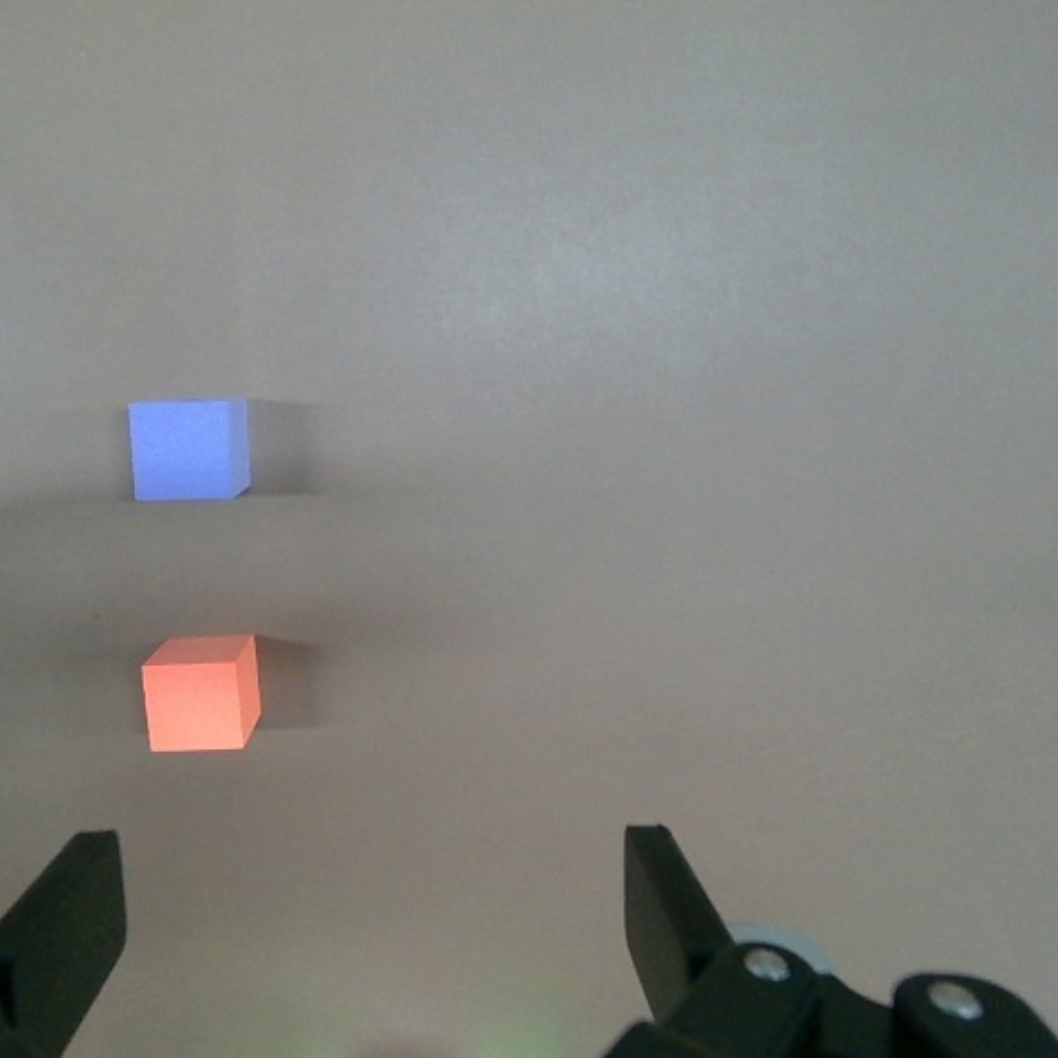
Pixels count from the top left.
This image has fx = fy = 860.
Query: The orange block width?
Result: A grasp on the orange block requires a jaw opening of about 7.4 cm.
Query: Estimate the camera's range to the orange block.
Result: The distance between the lens and the orange block is 54.8 cm.
